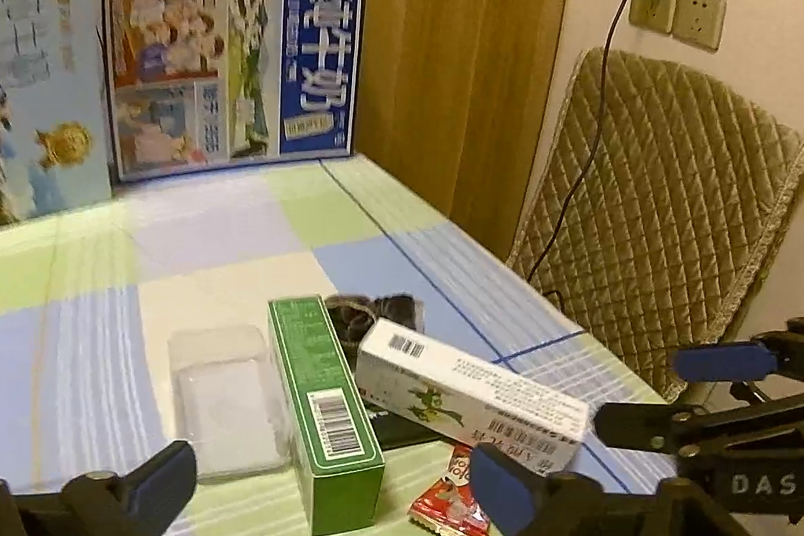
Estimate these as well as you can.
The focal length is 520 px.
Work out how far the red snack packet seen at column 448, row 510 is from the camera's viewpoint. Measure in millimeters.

It's about 231 millimeters away.

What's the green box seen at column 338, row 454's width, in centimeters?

Approximately 3.2 centimeters.

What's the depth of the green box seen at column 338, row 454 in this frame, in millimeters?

Roughly 204 millimeters.

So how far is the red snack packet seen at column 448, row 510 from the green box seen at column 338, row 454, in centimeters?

Around 7.0 centimeters.

